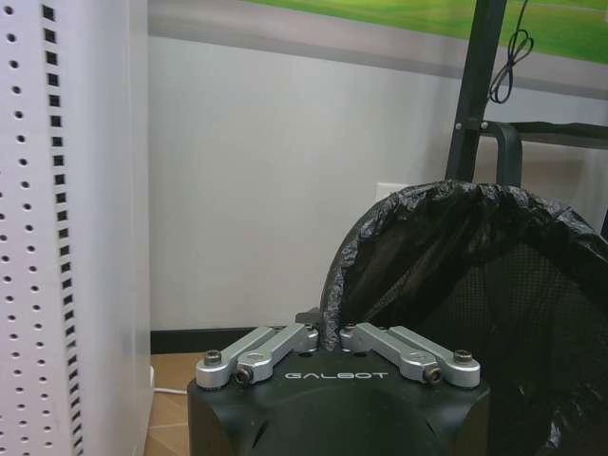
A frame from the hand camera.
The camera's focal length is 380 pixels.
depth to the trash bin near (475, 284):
0.277 m
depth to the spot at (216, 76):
0.762 m
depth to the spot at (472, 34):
0.752 m
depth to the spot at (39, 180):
0.270 m
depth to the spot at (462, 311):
0.281 m
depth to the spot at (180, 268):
0.852 m
